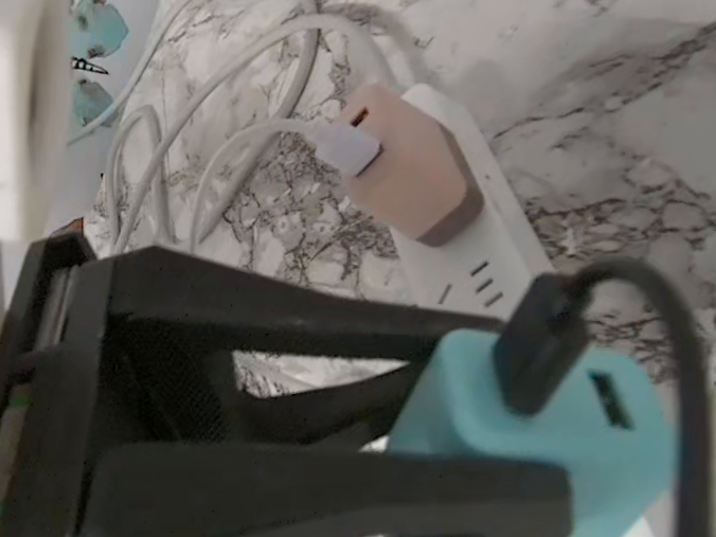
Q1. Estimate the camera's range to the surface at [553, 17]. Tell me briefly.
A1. Roughly 30.5 centimetres.

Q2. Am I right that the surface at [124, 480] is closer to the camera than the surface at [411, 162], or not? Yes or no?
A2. Yes.

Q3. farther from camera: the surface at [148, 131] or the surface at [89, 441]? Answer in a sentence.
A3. It's the surface at [148, 131].

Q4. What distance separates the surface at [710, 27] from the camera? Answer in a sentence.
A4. It's roughly 26.0 centimetres from the lens.

